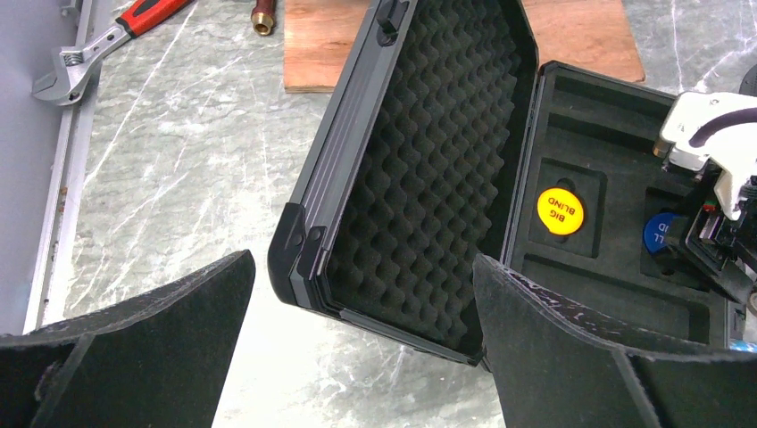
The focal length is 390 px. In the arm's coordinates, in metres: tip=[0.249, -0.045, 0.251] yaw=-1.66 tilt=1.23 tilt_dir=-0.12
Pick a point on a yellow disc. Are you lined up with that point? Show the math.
Yellow disc: pixel (558, 204)
Where the gripper would land if it went straight down: (356, 292)
Gap right in the image ≈ 0.202 m
Gap up in the image ≈ 0.108 m
Image right, in the arm's axes = (cos(yaw), sin(yaw)) = (cos(-1.66), sin(-1.66)) = (-0.089, -0.996)
Image up, in the arm's axes = (-sin(yaw), cos(yaw)) = (0.996, -0.089)
Move = gap right × image right + gap up × image up = 0.202 × (-0.089, -0.996) + 0.108 × (0.996, -0.089) = (0.090, -0.211) m
New position = tip + move = (0.249, -0.045) + (0.090, -0.211) = (0.339, -0.256) m
Length of the move = √(0.090² + (-0.211)²) = 0.229 m
Lined up (within 0.02 m)? 0.229 ≥ 0.02, so no
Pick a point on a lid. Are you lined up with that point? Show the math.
Lid: pixel (393, 216)
Where the gripper would land if it went straight down: (356, 292)
Gap right in the image ≈ 0.023 m
Gap up in the image ≈ 0.051 m
Image right, in the arm's axes = (cos(yaw), sin(yaw)) = (cos(-1.66), sin(-1.66)) = (-0.089, -0.996)
Image up, in the arm's axes = (-sin(yaw), cos(yaw)) = (0.996, -0.089)
Move = gap right × image right + gap up × image up = 0.023 × (-0.089, -0.996) + 0.051 × (0.996, -0.089) = (0.049, -0.027) m
New position = tip + move = (0.249, -0.045) + (0.049, -0.027) = (0.298, -0.072) m
Length of the move = √(0.049² + (-0.027)²) = 0.056 m
Lined up (within 0.02 m)? 0.056 ≥ 0.02, so no
